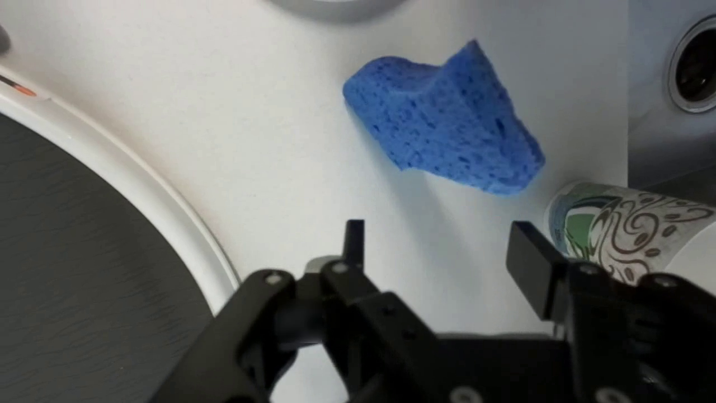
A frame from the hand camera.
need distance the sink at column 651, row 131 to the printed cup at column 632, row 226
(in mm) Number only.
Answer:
383
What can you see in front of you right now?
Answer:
A blue sponge lies on a white surface between a dark round area with a white rim and a patterned cup, with part of a metal sink at the right and my black gripper at the bottom.
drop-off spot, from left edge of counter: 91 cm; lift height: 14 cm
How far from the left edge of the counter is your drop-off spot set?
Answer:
The drop-off spot is set at 91 cm from the left edge of the counter.
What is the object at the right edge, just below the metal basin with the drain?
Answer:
A patterned cup.
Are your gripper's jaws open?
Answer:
Yes, they're open.
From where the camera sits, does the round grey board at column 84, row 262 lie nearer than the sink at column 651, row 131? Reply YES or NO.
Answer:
YES
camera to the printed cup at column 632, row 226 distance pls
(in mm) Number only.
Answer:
239
